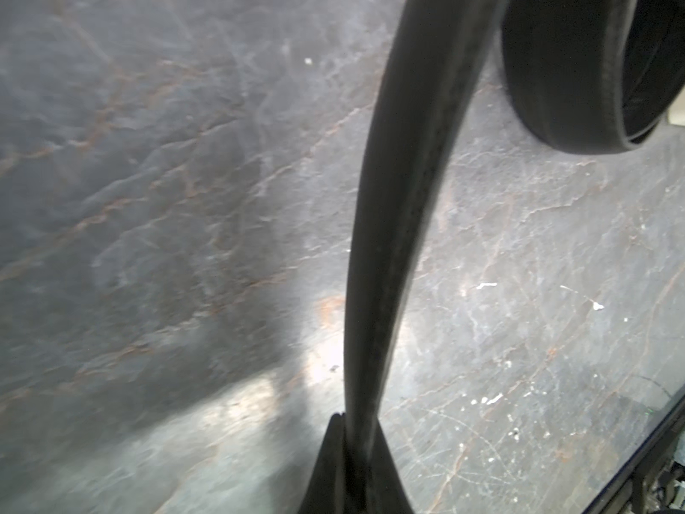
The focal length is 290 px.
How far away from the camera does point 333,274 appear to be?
127 millimetres

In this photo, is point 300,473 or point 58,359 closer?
point 58,359

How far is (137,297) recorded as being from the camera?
0.323 ft

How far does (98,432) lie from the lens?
0.322 feet

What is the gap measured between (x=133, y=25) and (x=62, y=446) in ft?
0.412

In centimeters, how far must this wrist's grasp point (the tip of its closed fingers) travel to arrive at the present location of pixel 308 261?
5.9

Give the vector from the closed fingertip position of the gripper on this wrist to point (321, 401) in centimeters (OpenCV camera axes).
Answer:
(-1.3, 1.1, 3.7)

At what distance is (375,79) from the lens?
12.4 centimetres

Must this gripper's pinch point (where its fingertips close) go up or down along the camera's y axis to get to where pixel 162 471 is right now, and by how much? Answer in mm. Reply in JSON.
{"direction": "down", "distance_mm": 23}

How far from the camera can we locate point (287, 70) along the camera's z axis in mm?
110

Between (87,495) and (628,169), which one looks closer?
(87,495)

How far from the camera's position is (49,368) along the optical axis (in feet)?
0.299

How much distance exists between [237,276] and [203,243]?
0.053ft

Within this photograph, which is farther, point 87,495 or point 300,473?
point 300,473

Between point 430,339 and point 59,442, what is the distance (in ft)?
0.496

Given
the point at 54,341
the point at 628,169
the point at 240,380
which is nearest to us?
the point at 54,341

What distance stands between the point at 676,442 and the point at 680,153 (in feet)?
0.988

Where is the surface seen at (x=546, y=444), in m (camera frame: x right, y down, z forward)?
(0.160, 0.137, 0.217)

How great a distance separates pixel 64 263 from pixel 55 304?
0.039 ft

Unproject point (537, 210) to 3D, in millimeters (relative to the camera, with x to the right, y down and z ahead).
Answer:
(125, -27, 179)

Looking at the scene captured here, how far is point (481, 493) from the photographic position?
190 mm

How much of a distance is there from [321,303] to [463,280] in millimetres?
85

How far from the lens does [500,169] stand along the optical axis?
16.2cm

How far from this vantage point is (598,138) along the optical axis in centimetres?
14.6

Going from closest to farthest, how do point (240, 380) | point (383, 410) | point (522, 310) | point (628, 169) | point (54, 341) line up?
point (54, 341) < point (240, 380) < point (383, 410) < point (522, 310) < point (628, 169)

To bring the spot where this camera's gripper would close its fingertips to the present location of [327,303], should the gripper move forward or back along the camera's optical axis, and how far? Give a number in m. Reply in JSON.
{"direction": "forward", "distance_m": 0.032}

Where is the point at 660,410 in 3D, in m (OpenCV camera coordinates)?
(0.363, 0.163, 0.311)
